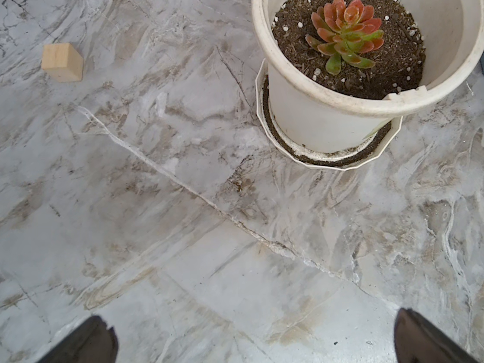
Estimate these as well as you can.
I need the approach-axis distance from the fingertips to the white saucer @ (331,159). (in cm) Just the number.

22.3

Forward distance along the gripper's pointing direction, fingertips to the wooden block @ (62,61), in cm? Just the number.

27.9

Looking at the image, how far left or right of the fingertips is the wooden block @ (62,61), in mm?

left: 217

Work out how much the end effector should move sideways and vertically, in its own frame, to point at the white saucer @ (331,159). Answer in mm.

right: 85; down: 51

